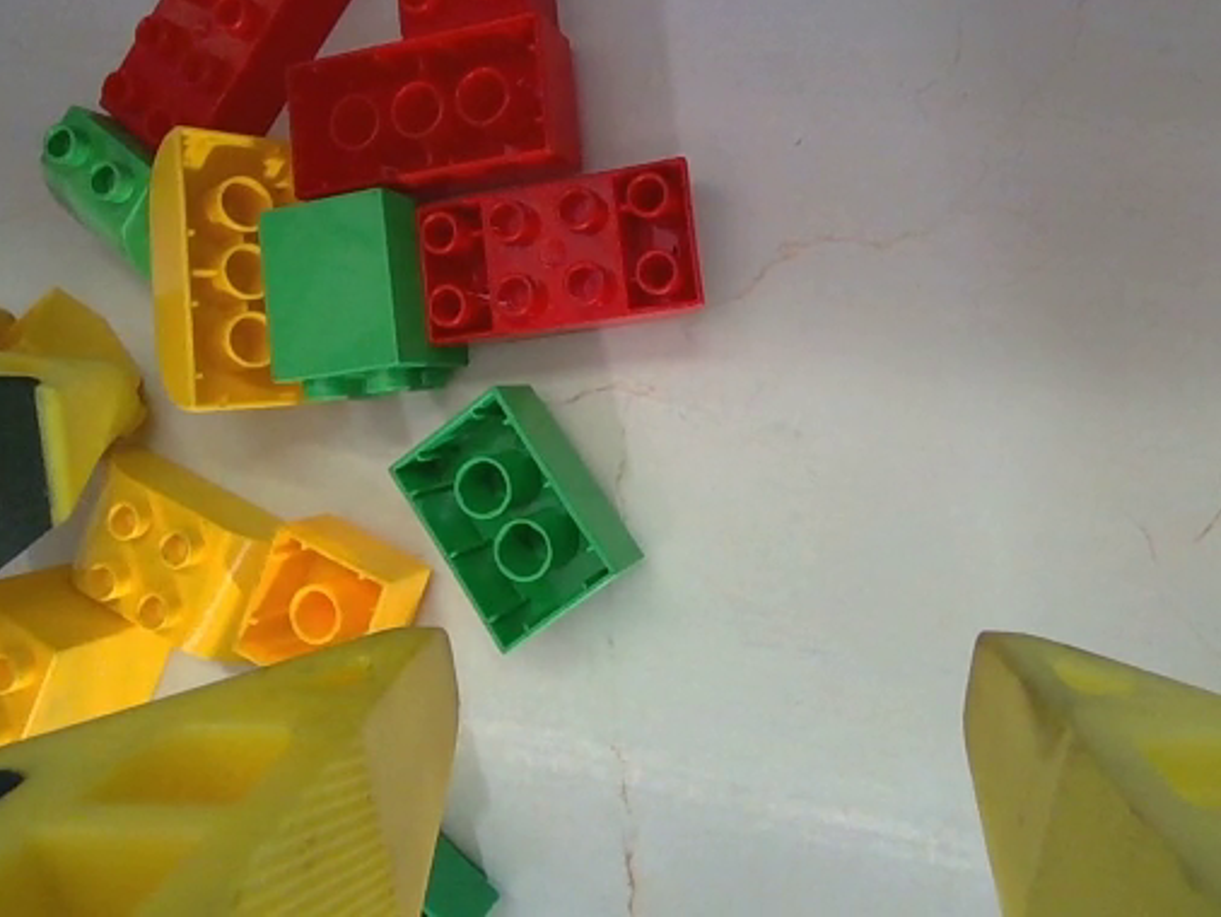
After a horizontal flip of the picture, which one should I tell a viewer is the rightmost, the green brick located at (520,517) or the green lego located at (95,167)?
the green lego
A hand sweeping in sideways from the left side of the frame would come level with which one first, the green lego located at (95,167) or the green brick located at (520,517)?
the green lego
